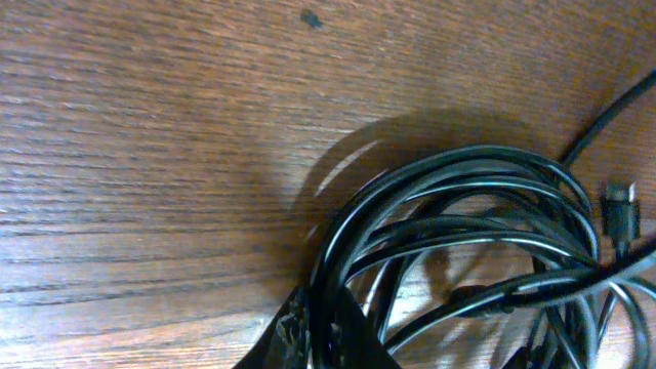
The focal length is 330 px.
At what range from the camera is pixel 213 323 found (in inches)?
3.57

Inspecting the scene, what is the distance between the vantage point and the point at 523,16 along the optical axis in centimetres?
9.2

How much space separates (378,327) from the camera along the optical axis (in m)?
0.107

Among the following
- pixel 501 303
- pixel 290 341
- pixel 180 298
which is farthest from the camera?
pixel 501 303

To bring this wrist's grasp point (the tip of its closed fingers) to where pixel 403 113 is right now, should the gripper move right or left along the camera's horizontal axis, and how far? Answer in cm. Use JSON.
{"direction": "right", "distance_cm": 2.1}

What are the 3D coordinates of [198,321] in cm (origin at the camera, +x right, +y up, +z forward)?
(-3.5, -3.7, 8.9)

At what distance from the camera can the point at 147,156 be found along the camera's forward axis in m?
0.072

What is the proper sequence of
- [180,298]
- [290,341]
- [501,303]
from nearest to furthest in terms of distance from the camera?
[290,341], [180,298], [501,303]

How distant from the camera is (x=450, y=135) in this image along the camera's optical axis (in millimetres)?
96

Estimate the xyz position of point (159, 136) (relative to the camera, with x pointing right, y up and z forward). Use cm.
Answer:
(-3.7, 1.0, 7.2)

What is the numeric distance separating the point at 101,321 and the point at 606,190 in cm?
17.2

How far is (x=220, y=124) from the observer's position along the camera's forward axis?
0.247 ft

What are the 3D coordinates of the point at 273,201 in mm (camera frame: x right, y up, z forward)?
(-14, -4, 85)

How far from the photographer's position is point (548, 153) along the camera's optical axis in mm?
111

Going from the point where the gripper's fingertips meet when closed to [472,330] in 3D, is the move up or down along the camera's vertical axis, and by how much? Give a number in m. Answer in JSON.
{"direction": "down", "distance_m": 0.022}

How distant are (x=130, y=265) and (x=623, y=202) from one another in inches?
6.66

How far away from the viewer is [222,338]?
93 mm

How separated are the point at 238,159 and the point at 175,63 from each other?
2.4cm

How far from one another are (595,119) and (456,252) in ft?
0.219

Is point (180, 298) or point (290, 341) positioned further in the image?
point (180, 298)

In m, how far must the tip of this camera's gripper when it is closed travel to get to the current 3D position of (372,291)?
0.016

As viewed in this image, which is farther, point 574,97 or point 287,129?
point 574,97

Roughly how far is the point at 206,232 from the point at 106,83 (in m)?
0.038

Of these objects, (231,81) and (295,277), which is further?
(295,277)

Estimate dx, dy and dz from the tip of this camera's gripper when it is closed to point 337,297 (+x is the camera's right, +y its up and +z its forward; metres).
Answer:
(0.003, 0.004, -0.009)

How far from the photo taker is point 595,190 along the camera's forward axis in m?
0.125

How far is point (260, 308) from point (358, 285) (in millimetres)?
29
